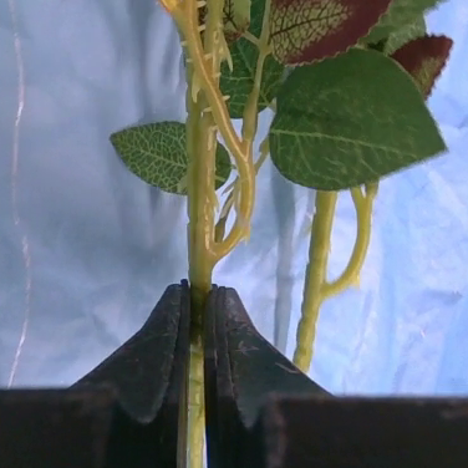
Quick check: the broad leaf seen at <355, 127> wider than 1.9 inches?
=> No.
